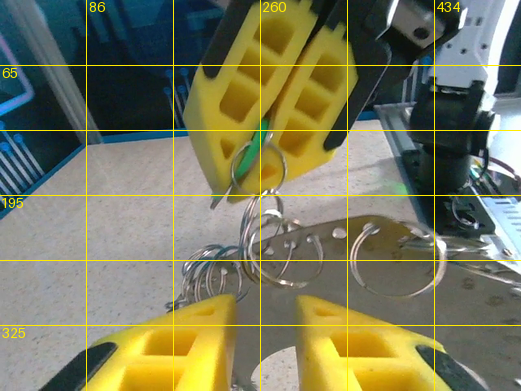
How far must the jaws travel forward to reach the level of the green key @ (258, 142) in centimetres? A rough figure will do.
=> 3 cm
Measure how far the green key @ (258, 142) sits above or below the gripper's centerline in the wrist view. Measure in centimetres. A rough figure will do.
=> up: 4 cm
